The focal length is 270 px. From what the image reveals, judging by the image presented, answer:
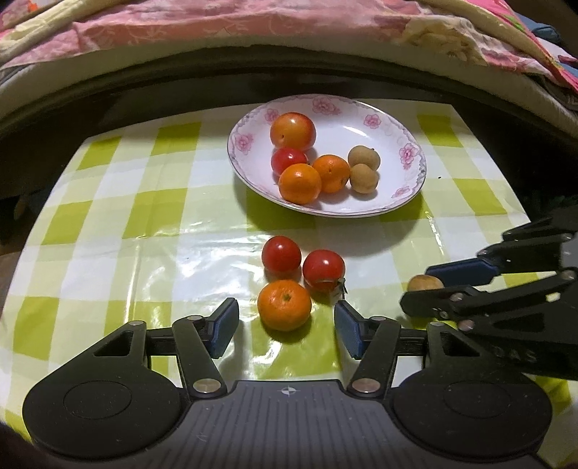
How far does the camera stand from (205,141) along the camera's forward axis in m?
0.279

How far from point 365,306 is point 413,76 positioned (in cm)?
30.9

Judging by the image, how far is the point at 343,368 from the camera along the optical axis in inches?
6.27

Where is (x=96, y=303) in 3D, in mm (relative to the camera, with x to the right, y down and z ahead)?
(-151, 47, 169)

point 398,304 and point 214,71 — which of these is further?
point 214,71

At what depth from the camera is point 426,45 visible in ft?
0.776

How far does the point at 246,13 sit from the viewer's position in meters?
0.199

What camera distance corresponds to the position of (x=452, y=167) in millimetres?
270

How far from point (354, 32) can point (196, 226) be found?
26.4 centimetres

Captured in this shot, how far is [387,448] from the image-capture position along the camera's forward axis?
1.54 inches

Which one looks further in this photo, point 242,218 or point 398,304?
point 242,218

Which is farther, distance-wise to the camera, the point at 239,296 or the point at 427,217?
the point at 427,217

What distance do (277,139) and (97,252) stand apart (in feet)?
0.638

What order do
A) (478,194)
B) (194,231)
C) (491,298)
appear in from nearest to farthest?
(491,298), (194,231), (478,194)

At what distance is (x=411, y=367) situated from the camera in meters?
0.152

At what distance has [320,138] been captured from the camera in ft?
0.900

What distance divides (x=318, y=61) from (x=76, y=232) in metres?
0.333

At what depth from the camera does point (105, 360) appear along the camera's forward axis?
0.201 ft

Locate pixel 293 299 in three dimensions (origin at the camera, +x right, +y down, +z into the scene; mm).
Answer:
(3, 34, 160)

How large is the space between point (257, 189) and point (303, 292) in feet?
0.269

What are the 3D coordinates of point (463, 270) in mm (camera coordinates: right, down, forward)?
(114, 18, 149)

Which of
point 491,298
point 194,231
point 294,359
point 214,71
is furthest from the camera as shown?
point 214,71

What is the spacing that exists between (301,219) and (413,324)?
122mm
